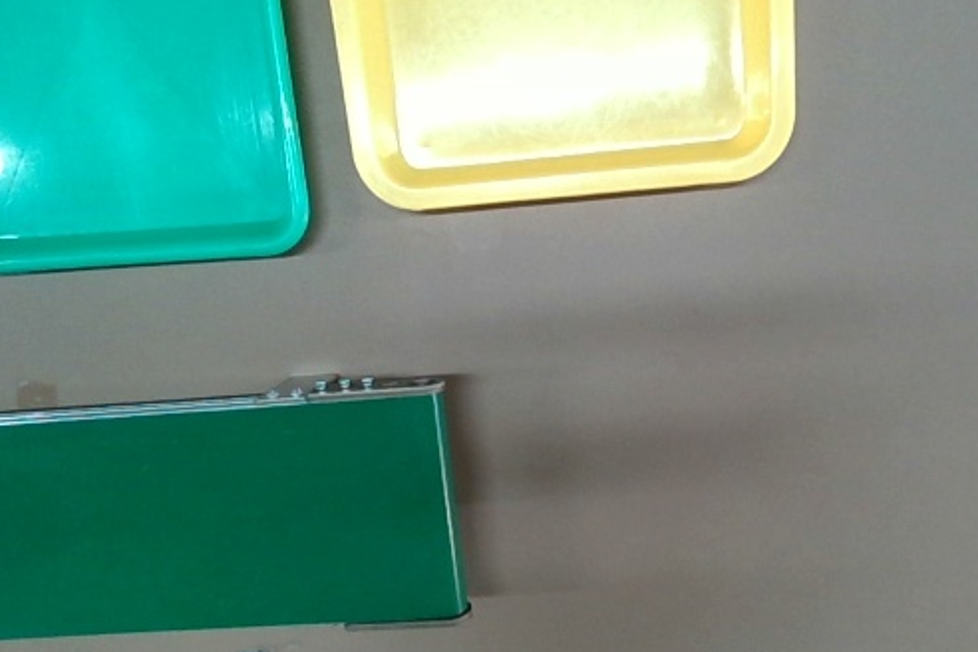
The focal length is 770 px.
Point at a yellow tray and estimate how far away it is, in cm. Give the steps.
Pixel: (531, 58)
Edge pixels: (340, 64), (792, 64)
Apparent span = 792 - 340 = 452 px
True span ≈ 26.5 cm
Distance = focal length · true span / apparent span = 770 · 26.5 / 452 = 45.1 cm
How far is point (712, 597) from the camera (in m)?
0.56
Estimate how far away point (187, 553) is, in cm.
49.3
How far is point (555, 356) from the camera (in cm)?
52.1
